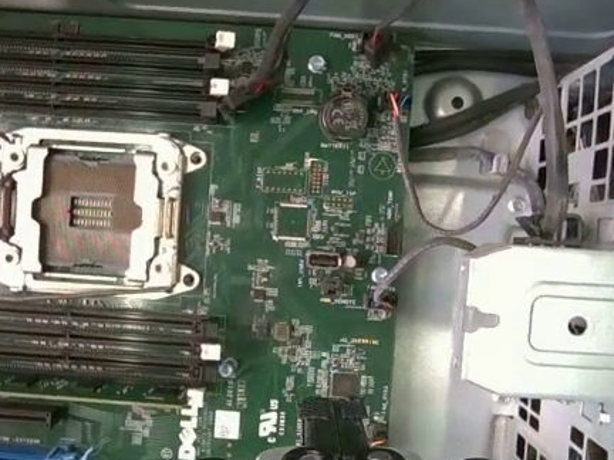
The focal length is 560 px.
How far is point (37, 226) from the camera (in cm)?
25.4
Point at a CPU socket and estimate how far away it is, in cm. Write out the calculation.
Position in the image: (87, 217)
Opposite edges: (88, 288), (97, 132)
Apparent size = √((97 - 88)² + (288 - 132)²) = 156 px
Physical size ≈ 7.2 cm
Depth = focal length × physical size / apparent size = 560 × 7.2 / 156 = 25.8 cm
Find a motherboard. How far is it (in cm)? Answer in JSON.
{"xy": [115, 270], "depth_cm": 25.7}
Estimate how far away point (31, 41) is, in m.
0.255
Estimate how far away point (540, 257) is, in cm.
17.6
